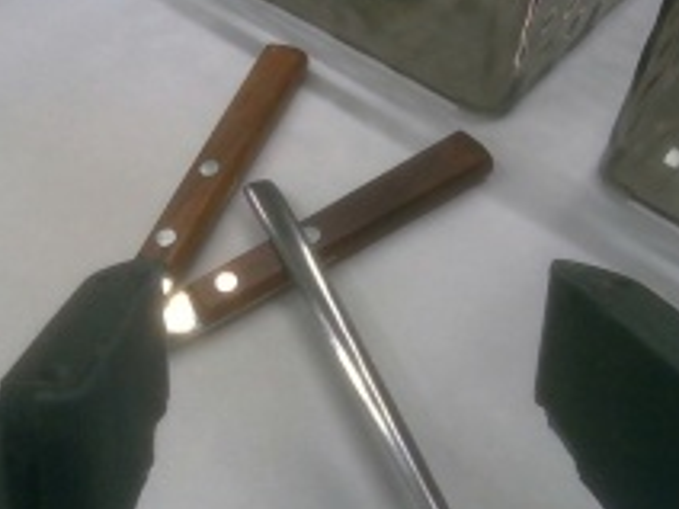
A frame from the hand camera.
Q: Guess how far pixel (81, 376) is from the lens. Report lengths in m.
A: Its depth is about 0.068 m.
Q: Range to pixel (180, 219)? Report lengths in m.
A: Estimated at 0.196 m.
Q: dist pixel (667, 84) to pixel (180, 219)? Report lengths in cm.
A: I get 13.1 cm.
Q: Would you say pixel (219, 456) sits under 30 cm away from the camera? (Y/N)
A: Y
